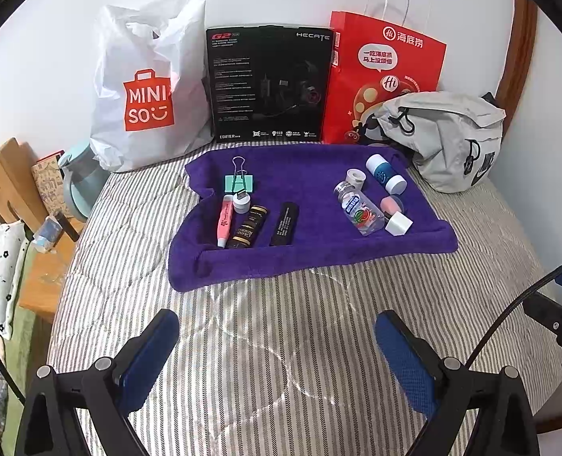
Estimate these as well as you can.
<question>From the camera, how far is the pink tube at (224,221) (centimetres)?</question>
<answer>About 31.0 cm</answer>
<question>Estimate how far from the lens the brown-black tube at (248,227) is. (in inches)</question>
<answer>About 12.0 in</answer>
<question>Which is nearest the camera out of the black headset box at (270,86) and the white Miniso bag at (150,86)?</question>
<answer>The white Miniso bag</answer>
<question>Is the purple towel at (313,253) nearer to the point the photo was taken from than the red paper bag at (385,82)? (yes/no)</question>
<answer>Yes</answer>
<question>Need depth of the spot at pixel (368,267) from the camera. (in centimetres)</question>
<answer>About 29.0 cm</answer>
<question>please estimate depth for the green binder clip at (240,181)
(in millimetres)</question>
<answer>About 354 mm</answer>
